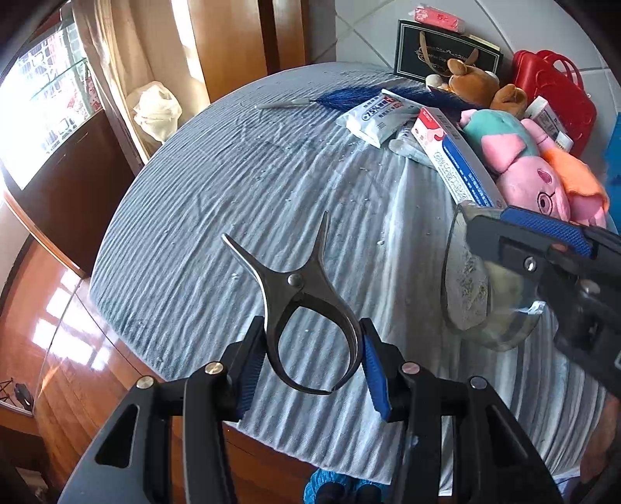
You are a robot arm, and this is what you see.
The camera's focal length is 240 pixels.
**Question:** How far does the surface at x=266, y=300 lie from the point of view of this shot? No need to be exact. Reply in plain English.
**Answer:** It's 112 mm away.

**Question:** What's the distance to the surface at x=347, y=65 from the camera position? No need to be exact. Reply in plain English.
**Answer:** Around 432 mm.

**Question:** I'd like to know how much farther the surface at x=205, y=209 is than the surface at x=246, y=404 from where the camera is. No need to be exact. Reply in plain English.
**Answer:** The surface at x=205, y=209 is 135 mm farther back.

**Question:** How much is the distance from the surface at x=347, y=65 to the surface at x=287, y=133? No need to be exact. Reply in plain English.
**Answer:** Estimated: 376 mm.

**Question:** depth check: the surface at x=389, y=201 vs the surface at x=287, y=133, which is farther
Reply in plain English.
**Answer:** The surface at x=287, y=133 is further.

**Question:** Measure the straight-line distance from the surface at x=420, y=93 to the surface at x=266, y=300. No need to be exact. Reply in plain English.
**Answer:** ~380 mm

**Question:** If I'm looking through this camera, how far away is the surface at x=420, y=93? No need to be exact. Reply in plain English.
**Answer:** It's 275 mm away.

